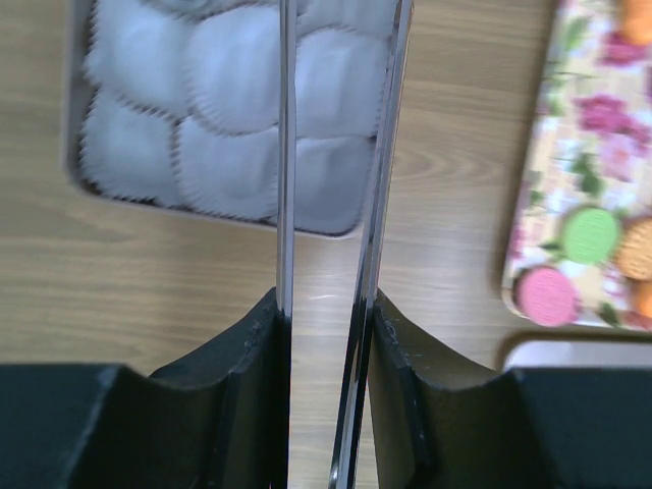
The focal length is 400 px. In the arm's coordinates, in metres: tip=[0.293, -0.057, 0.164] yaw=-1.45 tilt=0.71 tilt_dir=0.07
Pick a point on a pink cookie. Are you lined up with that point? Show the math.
Pink cookie: at (546, 294)
Spot straight below the gripper: (317, 235)
Error right in the picture ≈ 0.175 m
Error up in the picture ≈ -0.047 m
Picture right, in the arm's axes = (cos(yaw), sin(yaw)) = (cos(-1.45), sin(-1.45)) = (0.121, -0.993)
Picture up, in the arm's axes = (-sin(yaw), cos(yaw)) = (0.993, 0.121)
Move = error right × picture right + error up × picture up = 0.175 × (0.121, -0.993) + (-0.047) × (0.993, 0.121) = (-0.025, -0.179) m
Goal = tip + move = (0.293, -0.057) + (-0.025, -0.179) = (0.268, -0.236) m
Distance to move = √((-0.025)² + (-0.179)²) = 0.181 m
Lined up (within 0.02 m)? 0.181 ≥ 0.02, so no
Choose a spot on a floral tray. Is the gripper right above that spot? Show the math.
Floral tray: at (589, 155)
Spot straight below the gripper: (317, 235)
Error right in the picture ≈ 0.204 m
Error up in the picture ≈ 0.058 m
Picture right, in the arm's axes = (cos(yaw), sin(yaw)) = (cos(-1.45), sin(-1.45)) = (0.121, -0.993)
Picture up, in the arm's axes = (-sin(yaw), cos(yaw)) = (0.993, 0.121)
Move = error right × picture right + error up × picture up = 0.204 × (0.121, -0.993) + 0.058 × (0.993, 0.121) = (0.082, -0.196) m
Goal = tip + move = (0.293, -0.057) + (0.082, -0.196) = (0.375, -0.253) m
Distance to move = √(0.082² + (-0.196)²) = 0.212 m
Lined up (within 0.02 m)? 0.212 ≥ 0.02, so no
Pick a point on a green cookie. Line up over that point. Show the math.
Green cookie: at (592, 231)
Spot straight below the gripper: (317, 235)
Error right in the picture ≈ 0.210 m
Error up in the picture ≈ 0.001 m
Picture right, in the arm's axes = (cos(yaw), sin(yaw)) = (cos(-1.45), sin(-1.45)) = (0.121, -0.993)
Picture up, in the arm's axes = (-sin(yaw), cos(yaw)) = (0.993, 0.121)
Move = error right × picture right + error up × picture up = 0.210 × (0.121, -0.993) + 0.001 × (0.993, 0.121) = (0.026, -0.208) m
Goal = tip + move = (0.293, -0.057) + (0.026, -0.208) = (0.319, -0.265) m
Distance to move = √(0.026² + (-0.208)²) = 0.210 m
Lined up to begin with (within 0.02 m)? 0.210 ≥ 0.02, so no
